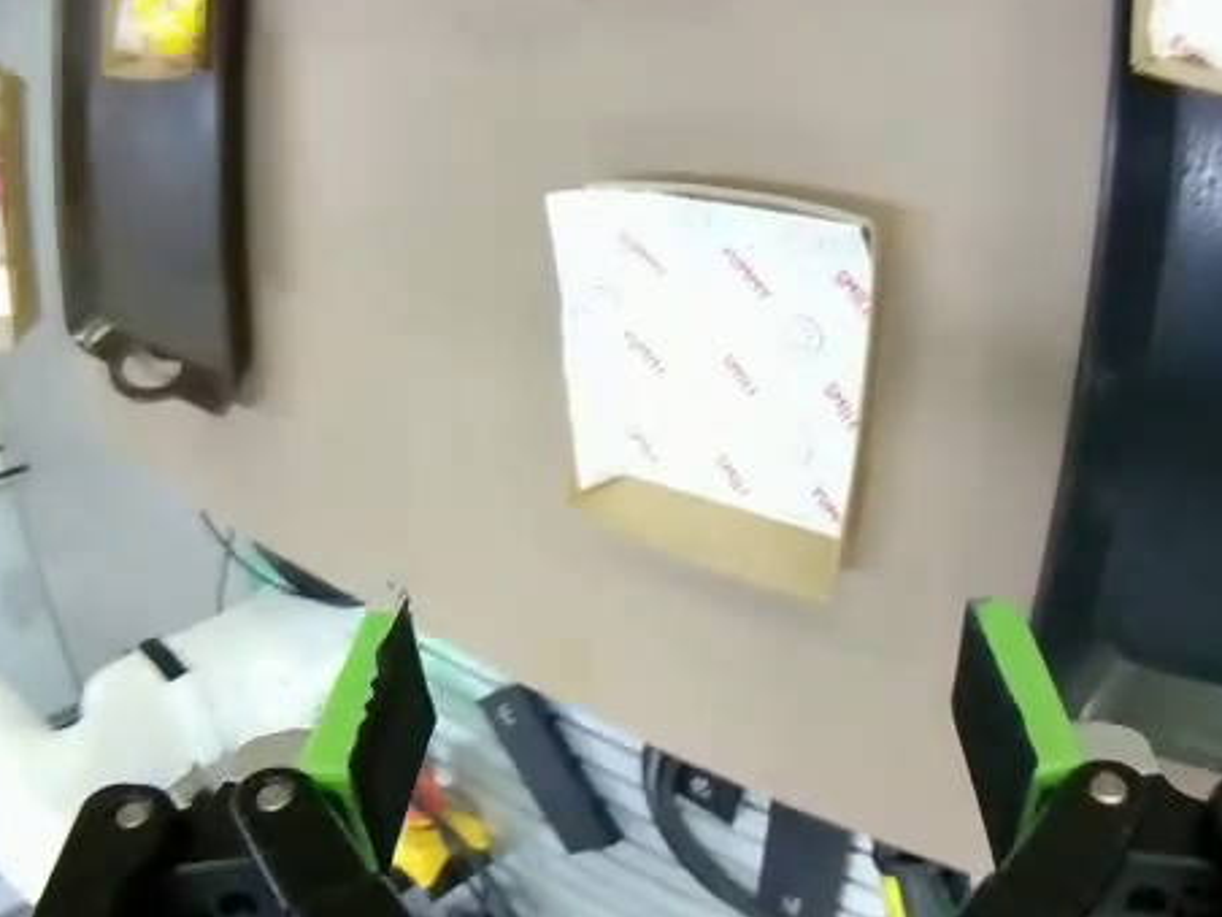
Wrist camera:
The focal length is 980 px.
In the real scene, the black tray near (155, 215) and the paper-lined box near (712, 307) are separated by 46 centimeters, point to point.
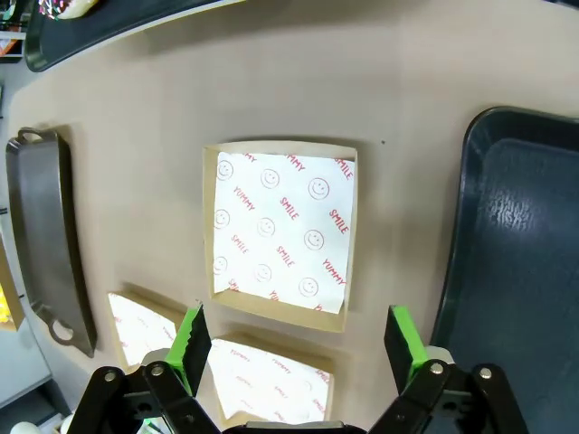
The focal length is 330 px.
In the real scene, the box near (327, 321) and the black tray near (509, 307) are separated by 15 centimeters, point to point.
